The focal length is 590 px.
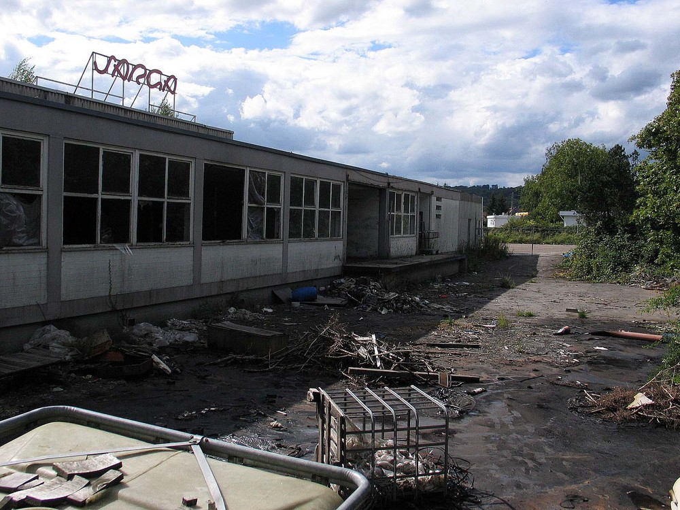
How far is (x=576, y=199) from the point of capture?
1335 inches

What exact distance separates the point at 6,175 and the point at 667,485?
29.2 feet

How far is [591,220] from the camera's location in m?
28.9

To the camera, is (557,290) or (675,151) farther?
(557,290)

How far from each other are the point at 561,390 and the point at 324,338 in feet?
11.4

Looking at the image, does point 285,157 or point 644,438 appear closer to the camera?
point 644,438

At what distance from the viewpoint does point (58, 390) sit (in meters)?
7.21

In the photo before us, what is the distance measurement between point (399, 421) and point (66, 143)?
22.2 feet

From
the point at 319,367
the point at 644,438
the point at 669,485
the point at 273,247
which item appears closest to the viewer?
the point at 669,485

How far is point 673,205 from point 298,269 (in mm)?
9344

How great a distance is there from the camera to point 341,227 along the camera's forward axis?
58.8 feet

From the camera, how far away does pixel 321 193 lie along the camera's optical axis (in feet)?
55.0

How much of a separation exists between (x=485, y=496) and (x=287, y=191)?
11140 millimetres

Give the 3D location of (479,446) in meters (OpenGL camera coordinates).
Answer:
(1.39, -1.90, -5.82)

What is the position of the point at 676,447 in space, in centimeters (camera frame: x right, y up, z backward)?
(338, -193, -591)

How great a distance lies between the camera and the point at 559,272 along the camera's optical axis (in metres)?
25.9

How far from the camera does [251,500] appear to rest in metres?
2.28

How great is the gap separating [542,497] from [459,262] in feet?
69.8

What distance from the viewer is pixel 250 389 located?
7555mm

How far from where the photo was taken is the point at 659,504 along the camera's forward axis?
466cm

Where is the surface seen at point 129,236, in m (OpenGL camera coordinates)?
(-3.75, 0.32, -10.47)

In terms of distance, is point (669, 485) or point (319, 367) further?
point (319, 367)

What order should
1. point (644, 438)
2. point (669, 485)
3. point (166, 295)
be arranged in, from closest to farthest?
1. point (669, 485)
2. point (644, 438)
3. point (166, 295)
